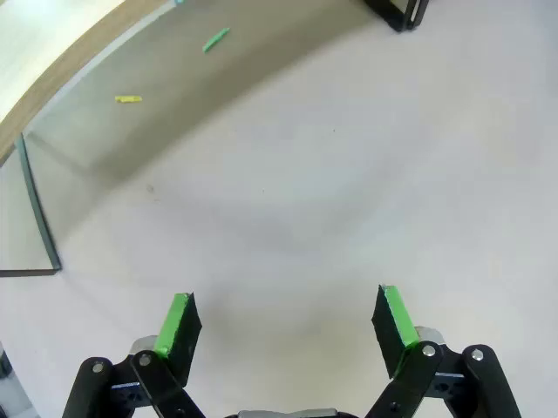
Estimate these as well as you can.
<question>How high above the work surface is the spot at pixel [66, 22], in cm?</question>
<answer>Approximately 15.9 centimetres.</answer>
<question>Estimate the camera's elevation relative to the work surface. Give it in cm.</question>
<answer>Approximately 23.7 centimetres.</answer>
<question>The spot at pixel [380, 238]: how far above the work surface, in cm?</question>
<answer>Approximately 0.0 centimetres.</answer>
